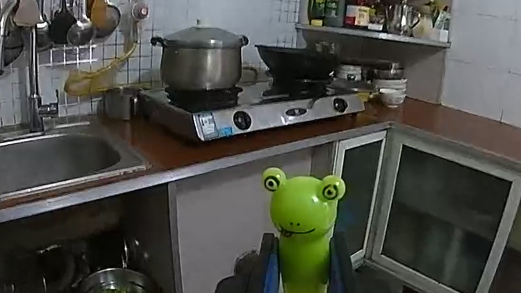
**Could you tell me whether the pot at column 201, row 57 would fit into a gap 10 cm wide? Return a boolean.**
False

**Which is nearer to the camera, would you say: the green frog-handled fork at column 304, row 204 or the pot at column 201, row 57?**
green frog-handled fork

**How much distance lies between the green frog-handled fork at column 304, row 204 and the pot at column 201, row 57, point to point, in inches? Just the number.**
39.8

